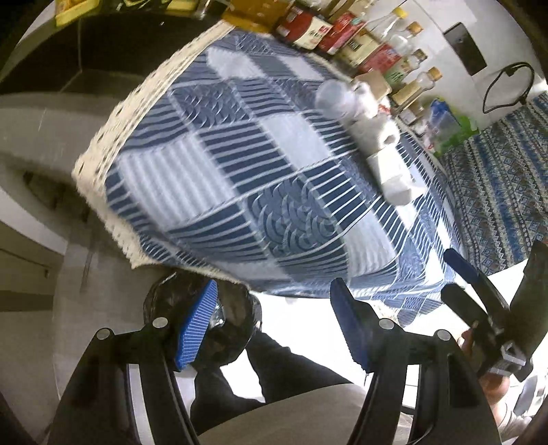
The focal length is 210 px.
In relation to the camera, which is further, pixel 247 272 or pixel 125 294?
pixel 125 294

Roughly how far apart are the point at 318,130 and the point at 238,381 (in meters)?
1.121

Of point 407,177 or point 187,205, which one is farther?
point 407,177

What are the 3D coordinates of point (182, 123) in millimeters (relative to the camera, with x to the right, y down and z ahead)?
(-84, -95, 162)

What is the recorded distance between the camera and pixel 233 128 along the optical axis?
18.7 centimetres

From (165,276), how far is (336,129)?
16.88 inches

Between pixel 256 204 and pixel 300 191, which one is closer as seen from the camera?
pixel 256 204

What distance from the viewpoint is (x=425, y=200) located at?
1.220 ft

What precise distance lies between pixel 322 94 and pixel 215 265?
0.268 m

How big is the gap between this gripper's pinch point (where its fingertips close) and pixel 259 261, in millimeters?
77

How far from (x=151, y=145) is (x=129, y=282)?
2.907 ft

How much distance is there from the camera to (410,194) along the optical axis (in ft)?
0.790

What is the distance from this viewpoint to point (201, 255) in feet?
0.677

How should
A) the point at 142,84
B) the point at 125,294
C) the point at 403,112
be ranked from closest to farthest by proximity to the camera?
the point at 142,84, the point at 403,112, the point at 125,294

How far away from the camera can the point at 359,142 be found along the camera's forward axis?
271 mm

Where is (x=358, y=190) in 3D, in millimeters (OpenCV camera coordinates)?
(104, -48, 246)

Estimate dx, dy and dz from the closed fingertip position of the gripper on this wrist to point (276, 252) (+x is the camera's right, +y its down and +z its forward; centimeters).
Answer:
(0.2, -1.4, 6.1)

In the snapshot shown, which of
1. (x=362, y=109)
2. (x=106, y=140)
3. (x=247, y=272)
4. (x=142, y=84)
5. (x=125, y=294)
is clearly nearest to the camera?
(x=106, y=140)

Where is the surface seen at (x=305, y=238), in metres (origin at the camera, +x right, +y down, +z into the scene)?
(0.027, 0.009, 0.190)

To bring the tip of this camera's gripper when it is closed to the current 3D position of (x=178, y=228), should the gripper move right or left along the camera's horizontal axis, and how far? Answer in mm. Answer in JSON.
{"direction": "left", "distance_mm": 78}

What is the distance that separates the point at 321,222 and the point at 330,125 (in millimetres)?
164

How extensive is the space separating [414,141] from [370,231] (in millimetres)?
464

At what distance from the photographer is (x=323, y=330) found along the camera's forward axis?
3.875 ft

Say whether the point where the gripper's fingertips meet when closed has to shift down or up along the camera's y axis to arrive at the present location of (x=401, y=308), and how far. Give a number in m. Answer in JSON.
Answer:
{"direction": "down", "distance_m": 0.251}

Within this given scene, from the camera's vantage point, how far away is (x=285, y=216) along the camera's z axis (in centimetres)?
18.2

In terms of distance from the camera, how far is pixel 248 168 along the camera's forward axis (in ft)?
0.589

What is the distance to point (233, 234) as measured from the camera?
17.0cm
